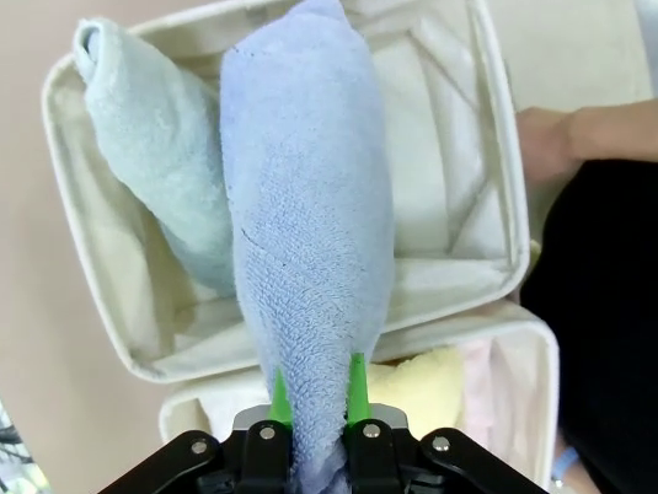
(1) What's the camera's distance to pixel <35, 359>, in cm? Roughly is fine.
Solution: 40cm.
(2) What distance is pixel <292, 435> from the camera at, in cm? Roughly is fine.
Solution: 11cm.
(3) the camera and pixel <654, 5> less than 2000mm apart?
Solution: Yes.
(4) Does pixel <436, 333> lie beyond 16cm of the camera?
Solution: Yes.
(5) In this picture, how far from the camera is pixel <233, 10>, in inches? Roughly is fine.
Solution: 9in.
